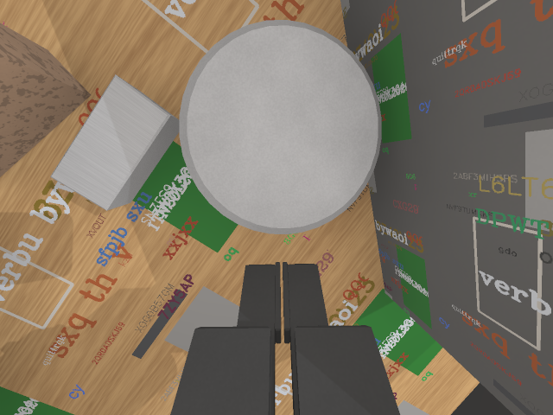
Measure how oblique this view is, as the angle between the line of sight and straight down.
~13°
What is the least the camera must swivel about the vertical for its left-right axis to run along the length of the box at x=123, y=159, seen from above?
~53°
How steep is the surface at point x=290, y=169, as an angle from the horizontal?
~0°
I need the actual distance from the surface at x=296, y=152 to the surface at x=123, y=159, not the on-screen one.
~7.3cm
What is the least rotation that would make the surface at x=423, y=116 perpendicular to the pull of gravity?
~90°
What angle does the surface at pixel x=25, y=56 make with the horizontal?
~90°
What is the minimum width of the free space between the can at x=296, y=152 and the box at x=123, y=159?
~0.6cm
